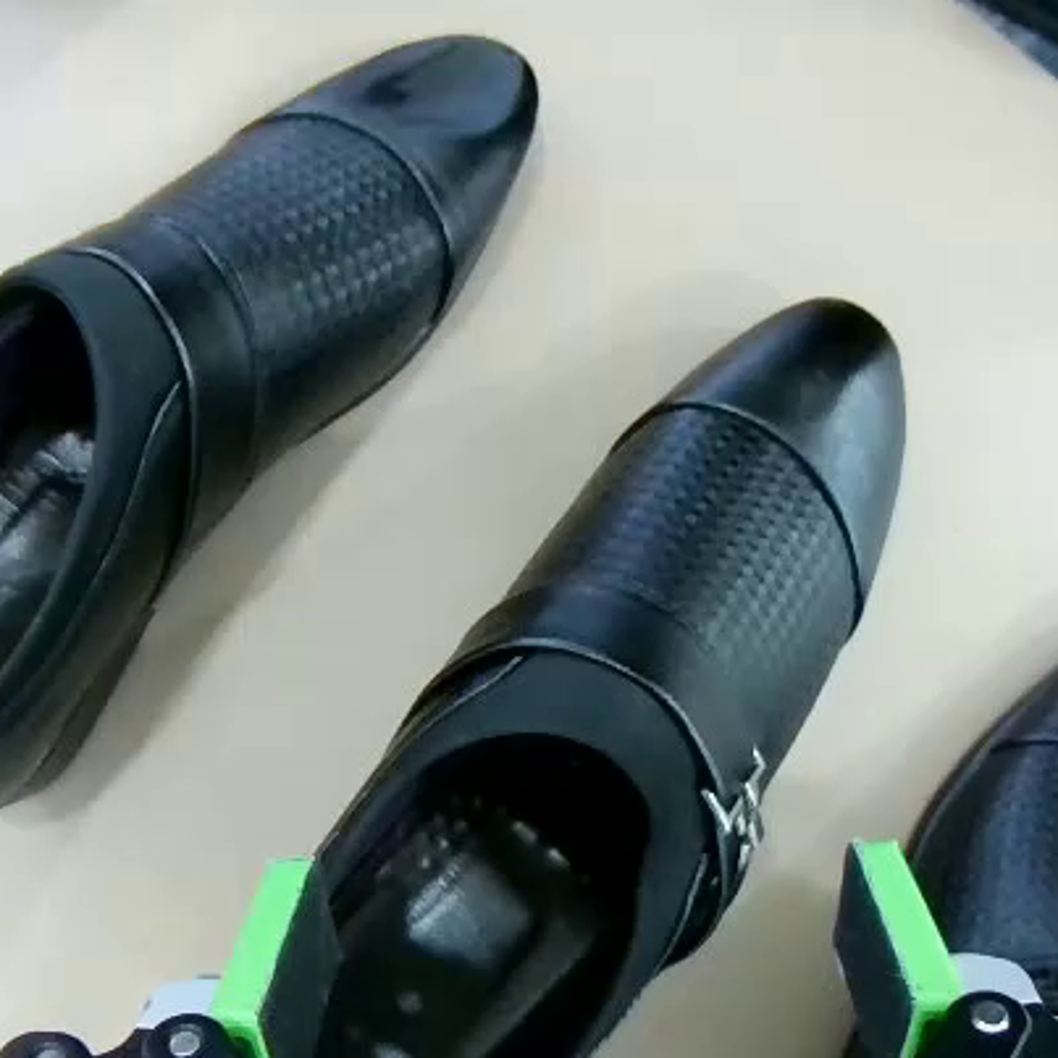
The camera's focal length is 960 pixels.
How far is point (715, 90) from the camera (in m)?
0.303
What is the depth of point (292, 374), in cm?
21.6
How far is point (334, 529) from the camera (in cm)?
26.1
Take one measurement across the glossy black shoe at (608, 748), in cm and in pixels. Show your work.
Physical size ≈ 7.4 cm
Edges: (466, 640), (748, 855)
Size in pixels = √((748 - 466)² + (855 - 640)²) = 355 px
